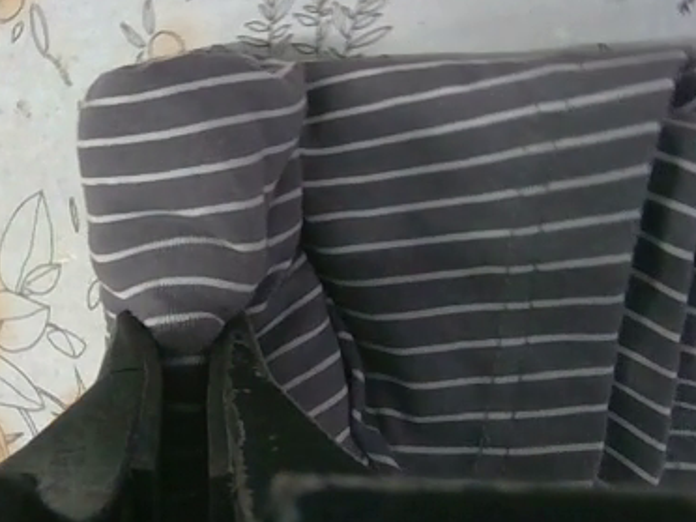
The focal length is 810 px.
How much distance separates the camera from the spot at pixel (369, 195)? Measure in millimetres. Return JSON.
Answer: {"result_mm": 152}
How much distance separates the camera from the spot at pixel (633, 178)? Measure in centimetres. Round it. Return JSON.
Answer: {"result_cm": 14}
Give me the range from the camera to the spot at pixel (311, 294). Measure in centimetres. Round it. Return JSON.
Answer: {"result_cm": 15}
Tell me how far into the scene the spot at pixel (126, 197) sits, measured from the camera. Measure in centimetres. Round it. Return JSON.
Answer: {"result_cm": 13}
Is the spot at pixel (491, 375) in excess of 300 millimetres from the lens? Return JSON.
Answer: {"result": false}
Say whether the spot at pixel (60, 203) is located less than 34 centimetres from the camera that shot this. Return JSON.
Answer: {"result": true}
